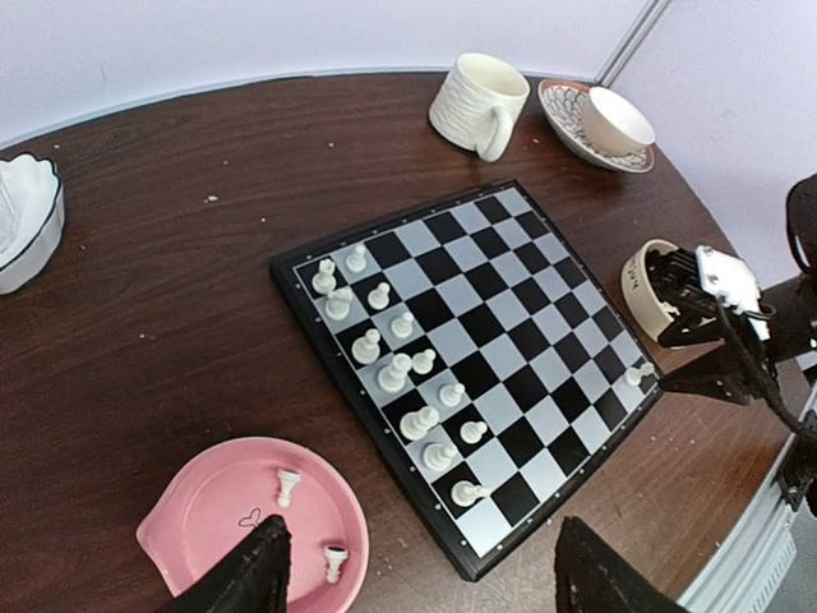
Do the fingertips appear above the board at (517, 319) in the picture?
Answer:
No.
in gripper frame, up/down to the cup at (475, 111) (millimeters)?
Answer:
Jog 116 millimeters up.
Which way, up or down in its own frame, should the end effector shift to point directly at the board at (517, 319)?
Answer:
To aim directly at the board at (517, 319), the end effector must shift, in its own frame, down.
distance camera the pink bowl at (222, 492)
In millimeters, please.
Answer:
It's 242 millimeters away.
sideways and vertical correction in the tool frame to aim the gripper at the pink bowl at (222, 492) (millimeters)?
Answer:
To line the gripper up with the pink bowl at (222, 492) in its own frame, it should move 129 millimeters to the left and 114 millimeters down.
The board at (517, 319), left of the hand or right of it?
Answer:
Confirmed: right.
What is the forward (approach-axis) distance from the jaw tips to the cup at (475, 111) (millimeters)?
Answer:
420 millimeters ahead.
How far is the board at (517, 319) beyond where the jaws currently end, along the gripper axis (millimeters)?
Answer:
Roughly 269 millimeters.
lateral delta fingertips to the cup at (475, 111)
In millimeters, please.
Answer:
55 millimeters to the right to line up with the cup at (475, 111).
